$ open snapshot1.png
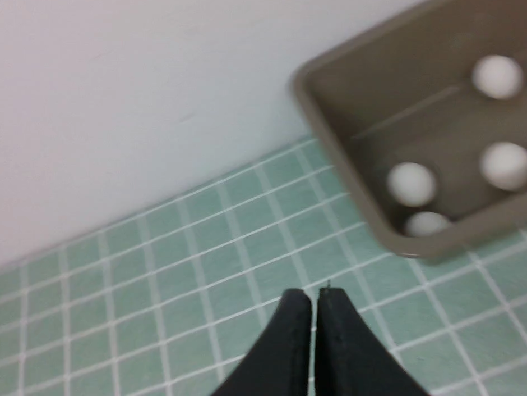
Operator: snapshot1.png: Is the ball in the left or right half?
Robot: right
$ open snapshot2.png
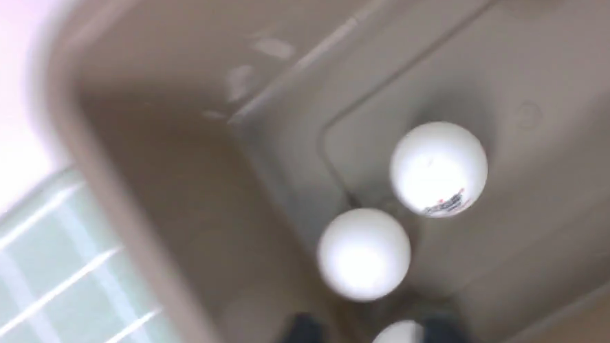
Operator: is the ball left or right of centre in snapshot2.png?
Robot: right
